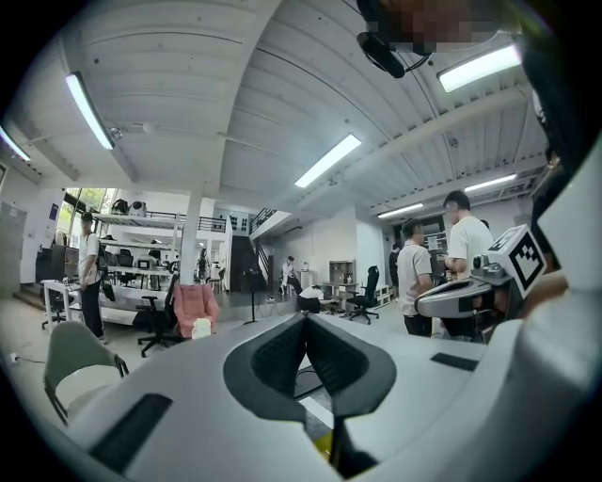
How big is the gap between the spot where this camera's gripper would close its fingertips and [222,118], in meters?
1.899

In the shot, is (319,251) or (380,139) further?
(319,251)

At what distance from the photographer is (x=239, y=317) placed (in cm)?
265.4

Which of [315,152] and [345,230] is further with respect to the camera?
[345,230]

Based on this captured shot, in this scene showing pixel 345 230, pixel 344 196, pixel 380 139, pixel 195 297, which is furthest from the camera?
pixel 345 230

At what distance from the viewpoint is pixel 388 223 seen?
4.566 meters

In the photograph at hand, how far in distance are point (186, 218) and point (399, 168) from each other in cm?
405.0

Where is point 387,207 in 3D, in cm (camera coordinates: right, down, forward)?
(227.7, -93.5, 350.1)

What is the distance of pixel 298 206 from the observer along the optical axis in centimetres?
357.3

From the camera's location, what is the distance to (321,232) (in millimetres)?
4452

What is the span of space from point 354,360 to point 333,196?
3.500m

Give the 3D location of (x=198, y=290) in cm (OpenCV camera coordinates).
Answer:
(-168.6, 77.9, 191.3)

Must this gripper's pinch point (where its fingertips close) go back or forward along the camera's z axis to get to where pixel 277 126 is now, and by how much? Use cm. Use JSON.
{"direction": "forward", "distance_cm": 135.2}

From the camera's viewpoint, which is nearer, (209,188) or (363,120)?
(363,120)

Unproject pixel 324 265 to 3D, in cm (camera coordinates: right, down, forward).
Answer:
(65.5, 70.3, 425.0)

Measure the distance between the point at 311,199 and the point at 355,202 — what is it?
51.79 inches

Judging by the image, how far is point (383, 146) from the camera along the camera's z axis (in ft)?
5.456

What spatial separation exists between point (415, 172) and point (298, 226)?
12.744ft

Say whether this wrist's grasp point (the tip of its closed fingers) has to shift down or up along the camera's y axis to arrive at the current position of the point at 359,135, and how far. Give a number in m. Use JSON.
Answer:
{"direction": "up", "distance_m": 1.465}

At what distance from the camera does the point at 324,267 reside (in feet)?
14.033

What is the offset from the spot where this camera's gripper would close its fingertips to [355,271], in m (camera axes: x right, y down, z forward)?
(1.300, 0.700, 3.335)

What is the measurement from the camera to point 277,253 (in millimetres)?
6079

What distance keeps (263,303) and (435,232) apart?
5580mm

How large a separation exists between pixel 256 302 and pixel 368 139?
3782mm

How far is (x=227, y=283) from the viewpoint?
13.706ft

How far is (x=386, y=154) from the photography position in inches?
66.15

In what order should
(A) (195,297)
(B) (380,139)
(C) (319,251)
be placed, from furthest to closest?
(C) (319,251)
(A) (195,297)
(B) (380,139)
